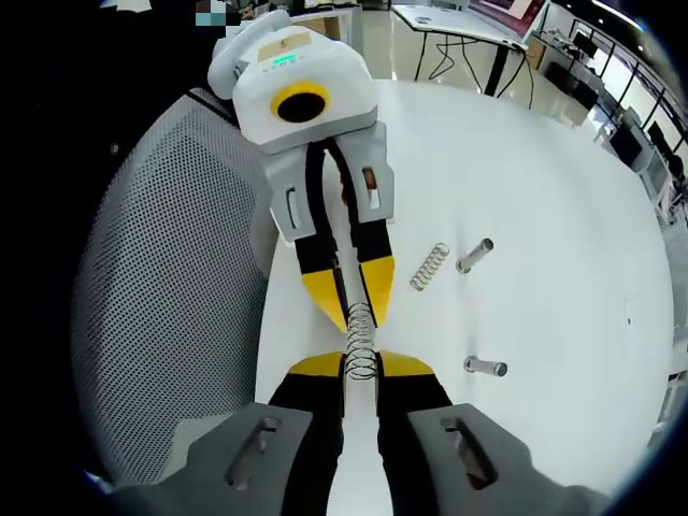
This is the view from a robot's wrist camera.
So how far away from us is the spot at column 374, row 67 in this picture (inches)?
64 inches.
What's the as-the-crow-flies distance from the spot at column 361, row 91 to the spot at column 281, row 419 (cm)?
13 centimetres.
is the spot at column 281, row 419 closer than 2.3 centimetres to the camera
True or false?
False.
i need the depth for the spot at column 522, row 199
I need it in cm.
24 centimetres.
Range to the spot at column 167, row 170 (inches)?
6 inches.
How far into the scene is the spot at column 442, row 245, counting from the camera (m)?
0.23 metres.
